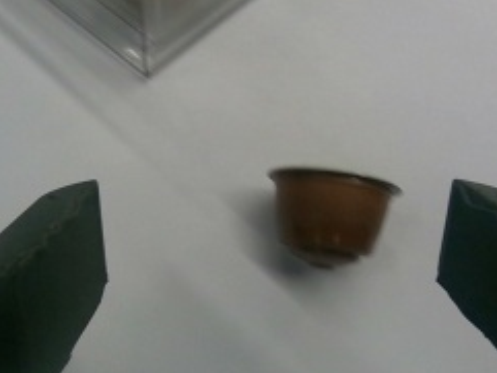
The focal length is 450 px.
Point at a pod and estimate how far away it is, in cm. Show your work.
Position in the image: (335, 213)
Edges: (277, 213), (382, 224)
Span in the image = sqrt((382 - 277)^2 + (224 - 213)^2) = 106 px
Physical span ≈ 4.0 cm
Distance from the camera = focal length * physical span / span in the image = 450 * 4.0 / 106 = 17.0 cm
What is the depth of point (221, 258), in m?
0.191
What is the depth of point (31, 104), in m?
0.215
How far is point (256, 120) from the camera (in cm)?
22.7
